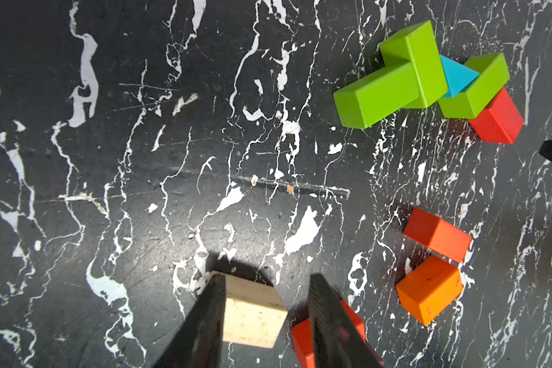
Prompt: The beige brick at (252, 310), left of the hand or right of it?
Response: Left, that's it.

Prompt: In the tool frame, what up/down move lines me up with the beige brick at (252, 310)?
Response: The gripper should go 0.087 m down.

